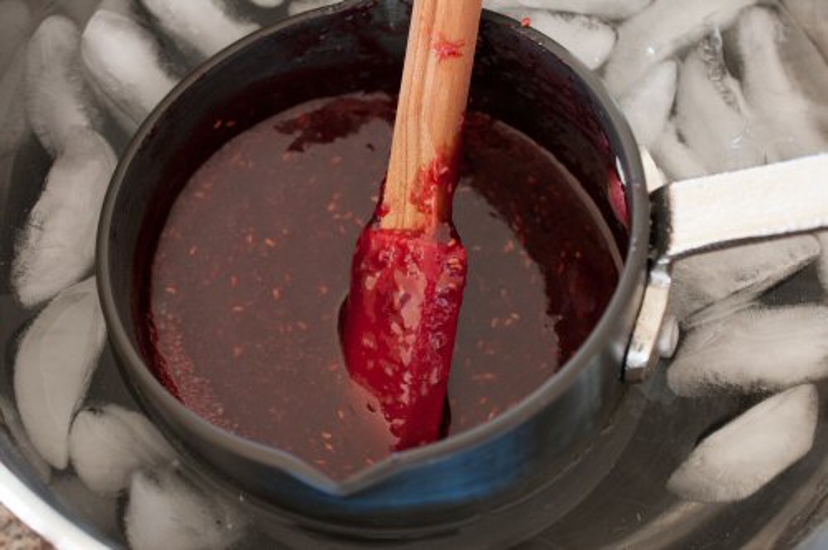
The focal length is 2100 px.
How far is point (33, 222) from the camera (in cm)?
64.3
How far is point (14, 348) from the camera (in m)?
0.624
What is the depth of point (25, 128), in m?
0.655
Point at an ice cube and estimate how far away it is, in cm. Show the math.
Position in the image: (58, 368)
Opposite edges: (40, 454), (78, 284)
Size in the image = sqrt((78 - 40)**2 + (454 - 284)**2) = 174 px
Actual size ~ 5.2 cm
Distance from the camera = focal length * actual size / size in the image = 2100 * 5.2 / 174 = 62.8 cm
